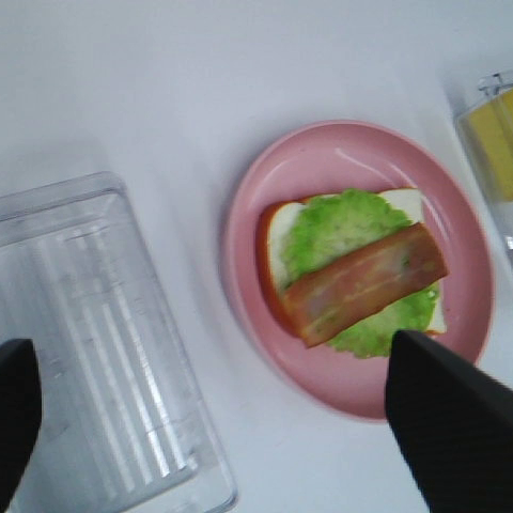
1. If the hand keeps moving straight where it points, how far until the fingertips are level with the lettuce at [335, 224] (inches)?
9.4
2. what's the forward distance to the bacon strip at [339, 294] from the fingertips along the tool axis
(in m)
0.207
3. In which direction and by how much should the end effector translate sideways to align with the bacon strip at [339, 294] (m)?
0.087 to the right
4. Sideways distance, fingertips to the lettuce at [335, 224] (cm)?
8.9 to the right
